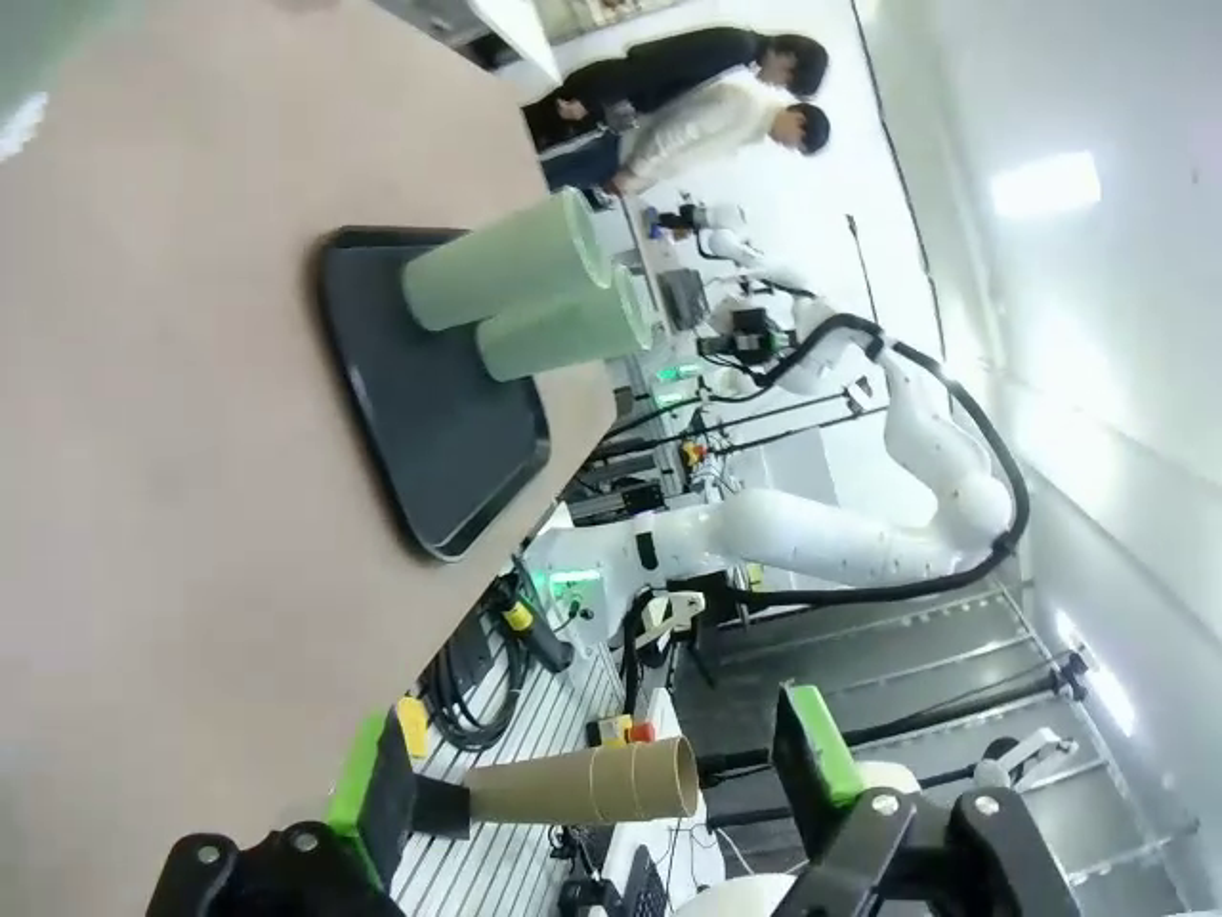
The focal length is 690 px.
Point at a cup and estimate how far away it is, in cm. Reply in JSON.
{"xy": [541, 256], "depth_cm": 49.9}
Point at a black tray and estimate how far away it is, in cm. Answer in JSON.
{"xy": [455, 438], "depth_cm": 58.5}
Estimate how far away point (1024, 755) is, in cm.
103.1
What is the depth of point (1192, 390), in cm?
204.5
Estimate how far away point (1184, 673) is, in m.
2.295
